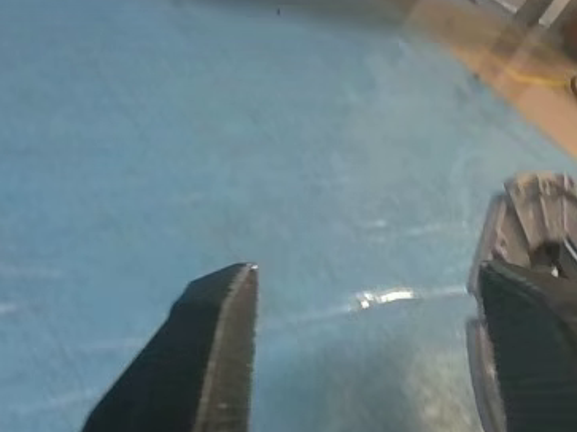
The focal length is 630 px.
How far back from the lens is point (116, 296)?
194 mm
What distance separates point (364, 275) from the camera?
262 mm
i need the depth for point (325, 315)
229 mm
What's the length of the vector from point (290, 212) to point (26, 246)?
117 mm
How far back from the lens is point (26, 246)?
195 mm
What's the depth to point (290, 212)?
277 mm
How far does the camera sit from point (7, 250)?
190 mm
